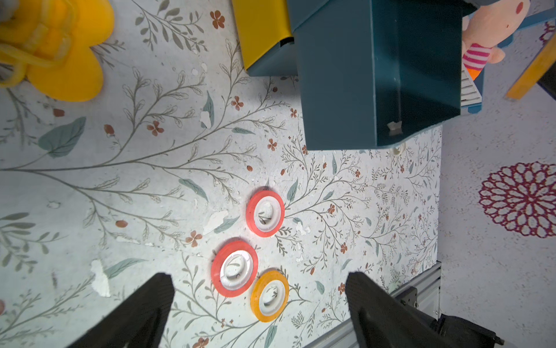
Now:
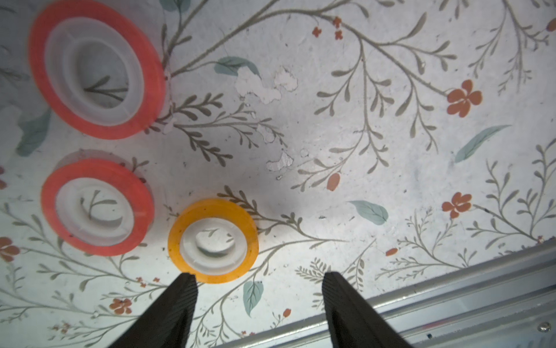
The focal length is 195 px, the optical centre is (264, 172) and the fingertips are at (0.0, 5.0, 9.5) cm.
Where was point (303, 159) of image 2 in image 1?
[306, 259]
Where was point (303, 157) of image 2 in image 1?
[306, 258]
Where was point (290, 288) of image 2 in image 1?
[287, 332]
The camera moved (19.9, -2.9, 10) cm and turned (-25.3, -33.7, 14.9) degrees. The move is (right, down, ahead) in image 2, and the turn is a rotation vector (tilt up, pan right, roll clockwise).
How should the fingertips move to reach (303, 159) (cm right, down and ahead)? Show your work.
In image 1: (306, 259)
Lens distortion: small
Without the rotation = (306, 259) rotated by (25.3, 33.7, -14.9) degrees = (471, 145)
Parallax in x = 471 − 303 = 168 px
Pixels from centre = 471 − 264 = 207 px
Depth = (focal length × move right − pixels from centre × move ahead) ÷ parallax = (195 × 19.9 − 207 × 10) ÷ 168 = (3880.5 − 2070) ÷ 168 = 1810.5 ÷ 168 = 10.8 cm
Right of the camera = (x − centre x) × depth ÷ focal length = (303 − 264) × 10.8 ÷ 195 = 2.2 cm
Down from the camera = (y − centre y) × depth ÷ focal length = (159 − 172) × 10.8 ÷ 195 = -0.7 cm
From the fingertips = (right, down, depth) − fingertips = (2.2, -0.7, 10.8) − (0.0, 5.0, 9.5) = (2.2, -5.7, 1.3) cm
Between the fingers? no
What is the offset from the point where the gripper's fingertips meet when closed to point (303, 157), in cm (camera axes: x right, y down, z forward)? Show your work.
In image 1: (306, 258)
Lens distortion: small
Without the rotation = (306, 258) rotated by (25.3, 33.7, -14.9) degrees = (471, 144)
Parallax in x = 471 − 303 = 168 px
Pixels from centre = 471 − 264 = 207 px
Depth = (focal length × move right − pixels from centre × move ahead) ÷ parallax = (195 × 19.9 − 207 × 10) ÷ 168 = (3880.5 − 2070) ÷ 168 = 1810.5 ÷ 168 = 10.8 cm
Right of the camera = (x − centre x) × depth ÷ focal length = (303 − 264) × 10.8 ÷ 195 = 2.2 cm
Down from the camera = (y − centre y) × depth ÷ focal length = (157 − 172) × 10.8 ÷ 195 = -0.8 cm
From the fingertips = (right, down, depth) − fingertips = (2.2, -0.8, 10.8) − (0.0, 5.0, 9.5) = (2.2, -5.8, 1.3) cm
Between the fingers? no
